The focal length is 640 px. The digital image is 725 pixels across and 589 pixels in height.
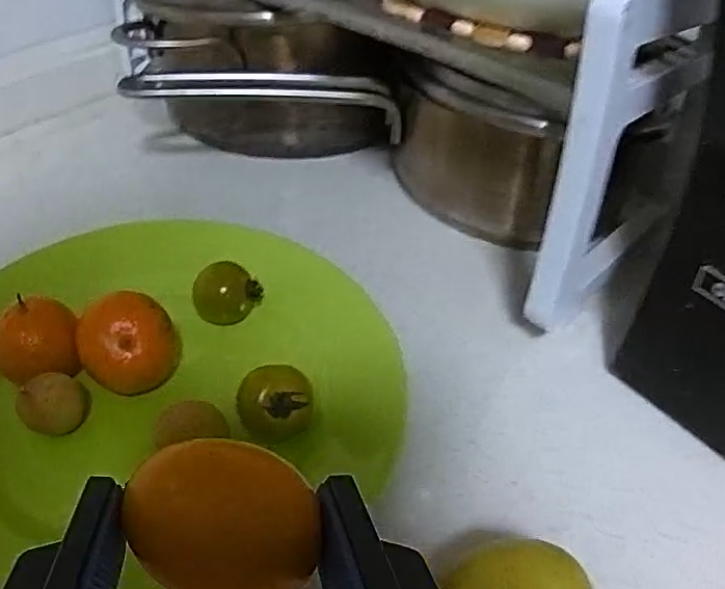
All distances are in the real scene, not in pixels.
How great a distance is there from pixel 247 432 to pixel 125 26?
28.4 centimetres

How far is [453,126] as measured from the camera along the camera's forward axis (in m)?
0.335

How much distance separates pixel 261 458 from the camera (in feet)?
0.354

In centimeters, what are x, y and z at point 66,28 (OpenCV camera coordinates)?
(-23.3, -22.5, 45.6)

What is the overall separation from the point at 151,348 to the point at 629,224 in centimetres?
27.1

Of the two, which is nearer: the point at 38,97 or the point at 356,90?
the point at 356,90

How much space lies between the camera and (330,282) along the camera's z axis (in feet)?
0.984

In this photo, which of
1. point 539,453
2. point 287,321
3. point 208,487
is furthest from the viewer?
point 287,321

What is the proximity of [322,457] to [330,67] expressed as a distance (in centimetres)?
25.1

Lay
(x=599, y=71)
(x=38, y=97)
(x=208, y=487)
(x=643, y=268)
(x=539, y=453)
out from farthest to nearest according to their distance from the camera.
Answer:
(x=38, y=97)
(x=643, y=268)
(x=539, y=453)
(x=599, y=71)
(x=208, y=487)

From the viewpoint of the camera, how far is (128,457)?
9.18 inches

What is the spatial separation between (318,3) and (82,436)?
0.238 metres

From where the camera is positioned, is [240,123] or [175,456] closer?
[175,456]

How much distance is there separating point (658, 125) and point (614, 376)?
133 mm

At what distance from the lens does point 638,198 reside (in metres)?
0.363

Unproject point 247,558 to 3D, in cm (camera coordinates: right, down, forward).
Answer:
(-1.7, 4.3, 9.7)

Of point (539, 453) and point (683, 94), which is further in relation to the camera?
point (683, 94)

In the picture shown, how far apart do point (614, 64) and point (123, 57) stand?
1.342 feet

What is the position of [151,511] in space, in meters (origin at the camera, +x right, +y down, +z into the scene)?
(-0.035, 0.037, 0.099)

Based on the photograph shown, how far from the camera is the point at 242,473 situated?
0.104m

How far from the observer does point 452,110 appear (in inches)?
12.96

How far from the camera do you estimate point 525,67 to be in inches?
9.69

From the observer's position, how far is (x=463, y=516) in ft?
0.766
